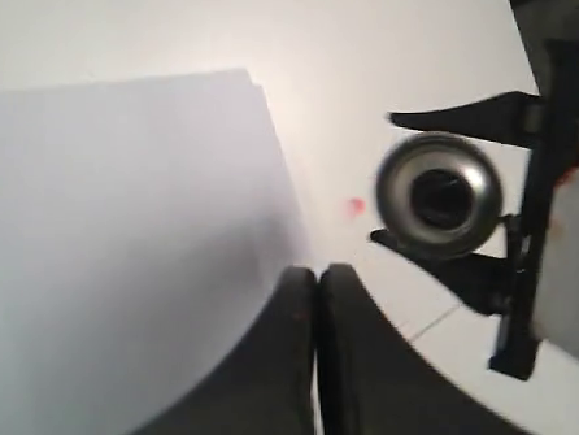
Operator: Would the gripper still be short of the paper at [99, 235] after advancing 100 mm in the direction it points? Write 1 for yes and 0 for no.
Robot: 1
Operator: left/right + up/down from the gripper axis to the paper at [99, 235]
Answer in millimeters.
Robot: left 108 / down 72
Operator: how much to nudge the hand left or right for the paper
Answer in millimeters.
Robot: left 108
